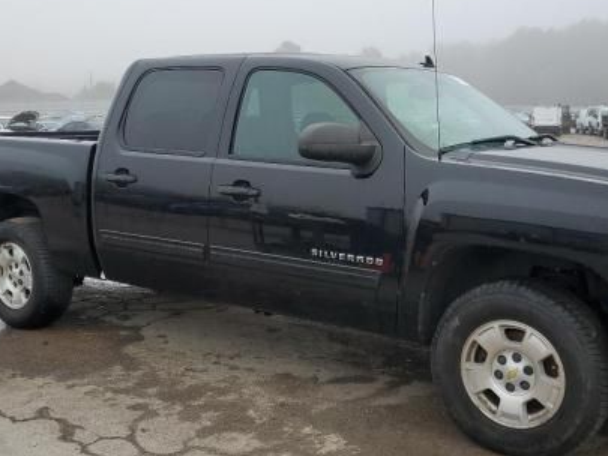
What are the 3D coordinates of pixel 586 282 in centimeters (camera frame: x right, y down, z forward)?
(125, 24, 348)

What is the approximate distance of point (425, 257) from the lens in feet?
11.9

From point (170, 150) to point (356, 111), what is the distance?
127 cm

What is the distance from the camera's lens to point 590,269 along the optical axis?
10.6 feet

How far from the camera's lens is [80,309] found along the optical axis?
6.28 meters

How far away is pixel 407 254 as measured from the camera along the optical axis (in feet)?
12.1

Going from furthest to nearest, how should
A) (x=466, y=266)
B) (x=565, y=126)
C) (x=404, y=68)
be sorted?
(x=565, y=126)
(x=404, y=68)
(x=466, y=266)

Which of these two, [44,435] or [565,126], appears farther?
[565,126]

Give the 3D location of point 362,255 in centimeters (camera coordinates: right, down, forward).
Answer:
(28, 13, 383)

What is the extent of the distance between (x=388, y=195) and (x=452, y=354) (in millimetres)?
794

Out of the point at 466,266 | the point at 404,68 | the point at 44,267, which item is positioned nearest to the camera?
the point at 466,266

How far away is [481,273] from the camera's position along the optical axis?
12.2 ft

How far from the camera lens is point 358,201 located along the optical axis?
382 cm

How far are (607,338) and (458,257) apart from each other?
2.44 feet

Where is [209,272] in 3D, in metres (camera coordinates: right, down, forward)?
(-0.52, 0.25, 4.49)

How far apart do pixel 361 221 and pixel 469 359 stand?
0.83m

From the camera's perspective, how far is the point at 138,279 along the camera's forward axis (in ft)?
16.1

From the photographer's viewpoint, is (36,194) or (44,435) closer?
(44,435)

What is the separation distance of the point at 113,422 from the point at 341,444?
115 cm

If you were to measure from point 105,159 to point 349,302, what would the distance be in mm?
1923

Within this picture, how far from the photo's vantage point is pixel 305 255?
4035mm

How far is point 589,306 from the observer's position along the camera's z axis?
339 cm
